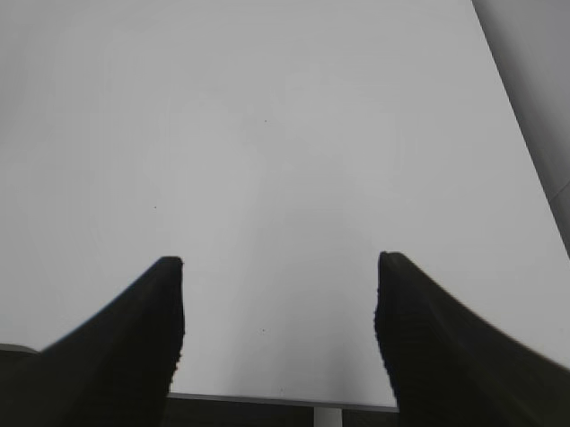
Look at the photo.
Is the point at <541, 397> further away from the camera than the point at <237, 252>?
No.

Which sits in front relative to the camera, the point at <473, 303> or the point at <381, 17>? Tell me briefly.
I'd say the point at <473, 303>.

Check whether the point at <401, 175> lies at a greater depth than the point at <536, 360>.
Yes.

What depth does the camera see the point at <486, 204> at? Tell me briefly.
It's roughly 420 millimeters from the lens.

